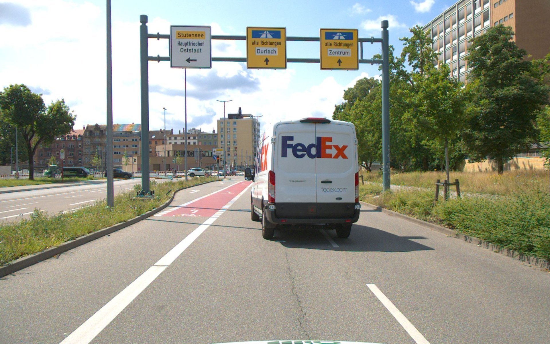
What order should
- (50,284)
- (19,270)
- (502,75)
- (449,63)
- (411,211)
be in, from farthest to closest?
(502,75), (411,211), (449,63), (19,270), (50,284)

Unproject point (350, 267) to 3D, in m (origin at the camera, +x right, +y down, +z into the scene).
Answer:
(1.13, 1.48, 7.34)

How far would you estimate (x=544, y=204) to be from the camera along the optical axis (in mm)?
8410

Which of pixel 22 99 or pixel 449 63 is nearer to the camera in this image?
pixel 449 63

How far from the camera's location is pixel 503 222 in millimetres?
8896

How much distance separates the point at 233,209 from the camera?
59.4 feet

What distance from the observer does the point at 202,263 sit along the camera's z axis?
298 inches

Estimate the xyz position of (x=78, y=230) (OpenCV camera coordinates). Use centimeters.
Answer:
(-413, 120, 948)

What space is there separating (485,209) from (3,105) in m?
56.6

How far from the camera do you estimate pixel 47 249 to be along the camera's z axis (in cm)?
796

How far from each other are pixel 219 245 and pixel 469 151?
32.0m

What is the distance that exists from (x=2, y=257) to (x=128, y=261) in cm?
182

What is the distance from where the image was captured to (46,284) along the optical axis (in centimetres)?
605

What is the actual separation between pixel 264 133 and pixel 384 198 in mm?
8959

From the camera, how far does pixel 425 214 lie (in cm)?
1384

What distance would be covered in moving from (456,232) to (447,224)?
1.40 meters

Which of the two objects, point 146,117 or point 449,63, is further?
point 146,117

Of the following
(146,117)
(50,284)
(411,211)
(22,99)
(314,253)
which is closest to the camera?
(50,284)

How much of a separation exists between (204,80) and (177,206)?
530 centimetres

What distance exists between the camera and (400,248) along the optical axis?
9169 mm

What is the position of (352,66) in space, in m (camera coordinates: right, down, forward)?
(3.25, -4.36, 20.67)

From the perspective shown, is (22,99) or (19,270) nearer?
(19,270)

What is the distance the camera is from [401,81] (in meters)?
50.1
